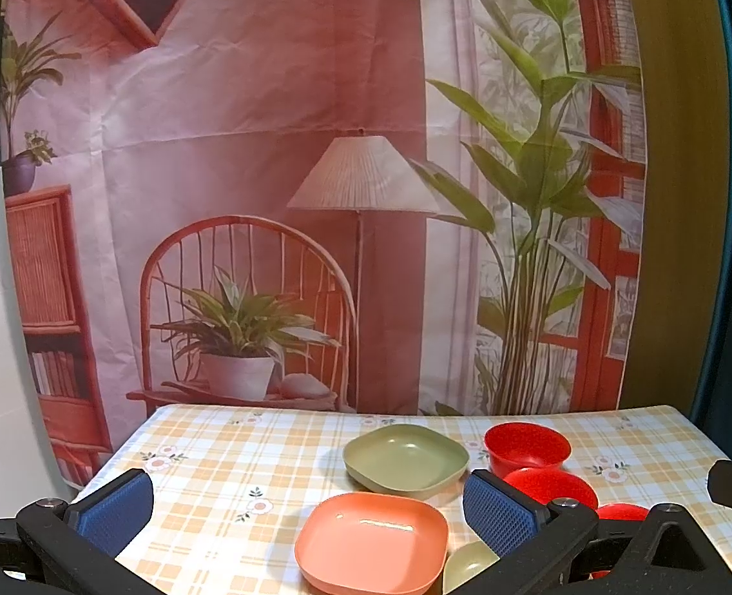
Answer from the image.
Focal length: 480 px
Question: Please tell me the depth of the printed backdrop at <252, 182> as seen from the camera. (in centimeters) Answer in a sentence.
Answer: The estimated depth of the printed backdrop at <252, 182> from the camera is 71.6 cm.

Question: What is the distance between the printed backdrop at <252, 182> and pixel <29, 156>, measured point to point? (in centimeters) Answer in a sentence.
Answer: Measured point to point, the printed backdrop at <252, 182> and pixel <29, 156> are 45.0 cm apart.

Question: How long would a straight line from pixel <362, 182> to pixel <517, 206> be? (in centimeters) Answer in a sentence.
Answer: Pixel <362, 182> and pixel <517, 206> are 23.5 cm apart.

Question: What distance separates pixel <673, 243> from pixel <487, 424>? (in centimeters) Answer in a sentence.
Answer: The Euclidean distance from pixel <673, 243> to pixel <487, 424> measures 44.2 cm.

